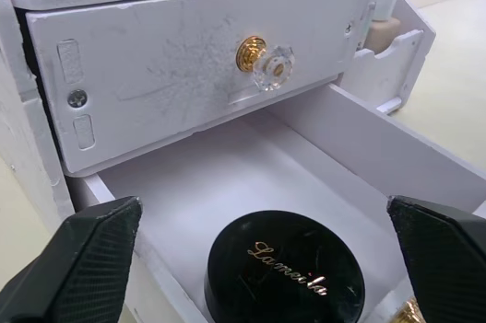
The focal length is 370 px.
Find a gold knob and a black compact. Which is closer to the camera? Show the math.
Gold knob: pixel (253, 47), depth ≈ 13.7 cm
Black compact: pixel (285, 283), depth ≈ 9.4 cm
Comparison: 9.4 < 13.7
Closer to the camera: black compact
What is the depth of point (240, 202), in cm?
19.0
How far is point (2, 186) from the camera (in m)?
0.206
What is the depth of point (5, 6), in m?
0.091
